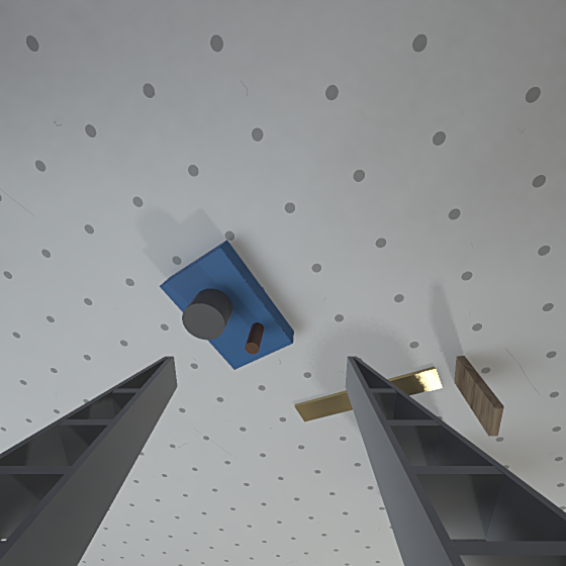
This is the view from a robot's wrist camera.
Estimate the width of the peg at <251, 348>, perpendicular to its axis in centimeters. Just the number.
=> 1.0
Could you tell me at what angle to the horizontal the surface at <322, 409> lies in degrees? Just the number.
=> 0
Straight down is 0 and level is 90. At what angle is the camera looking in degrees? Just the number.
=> 26
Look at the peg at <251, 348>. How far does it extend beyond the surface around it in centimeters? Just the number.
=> 2.4
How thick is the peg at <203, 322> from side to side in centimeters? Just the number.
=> 3.0
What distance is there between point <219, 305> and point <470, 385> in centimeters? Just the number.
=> 20.3
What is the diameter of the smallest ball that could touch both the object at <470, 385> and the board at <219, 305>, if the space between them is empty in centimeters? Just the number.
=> 13.9
